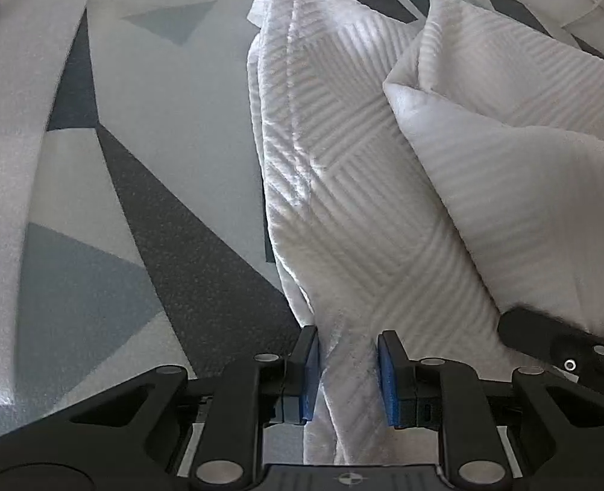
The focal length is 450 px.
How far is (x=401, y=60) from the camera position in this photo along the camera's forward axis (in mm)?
220

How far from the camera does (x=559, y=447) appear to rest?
6.0 cm

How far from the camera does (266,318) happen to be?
17.3cm

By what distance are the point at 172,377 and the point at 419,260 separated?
12.7 cm

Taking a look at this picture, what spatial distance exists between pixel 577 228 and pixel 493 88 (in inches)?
4.03

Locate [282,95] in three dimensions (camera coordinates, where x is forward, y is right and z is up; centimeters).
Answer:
(19.4, -1.0, 6.7)

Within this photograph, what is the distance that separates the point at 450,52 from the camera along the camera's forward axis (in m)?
0.221

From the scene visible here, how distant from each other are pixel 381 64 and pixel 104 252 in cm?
16.3

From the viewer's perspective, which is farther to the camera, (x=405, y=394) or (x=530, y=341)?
(x=530, y=341)

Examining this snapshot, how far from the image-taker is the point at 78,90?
0.640 ft

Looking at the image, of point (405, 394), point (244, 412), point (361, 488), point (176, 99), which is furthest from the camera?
point (176, 99)

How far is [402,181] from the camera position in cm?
19.9

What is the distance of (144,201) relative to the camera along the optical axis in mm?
180

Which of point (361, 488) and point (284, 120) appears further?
point (284, 120)

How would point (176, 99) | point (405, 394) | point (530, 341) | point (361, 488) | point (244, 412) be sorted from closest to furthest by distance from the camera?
point (361, 488) < point (244, 412) < point (405, 394) < point (530, 341) < point (176, 99)

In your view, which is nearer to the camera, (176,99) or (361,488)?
(361,488)

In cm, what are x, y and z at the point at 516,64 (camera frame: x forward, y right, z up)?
(23.2, 12.6, 10.8)

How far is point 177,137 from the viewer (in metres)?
0.200

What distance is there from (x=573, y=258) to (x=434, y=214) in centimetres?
6.7

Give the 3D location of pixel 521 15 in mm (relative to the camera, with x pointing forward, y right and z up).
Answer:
(470, 273, 294)

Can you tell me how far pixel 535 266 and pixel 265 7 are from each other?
18.5 cm

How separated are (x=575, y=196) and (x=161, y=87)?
20.0 cm

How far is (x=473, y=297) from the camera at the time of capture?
195 millimetres
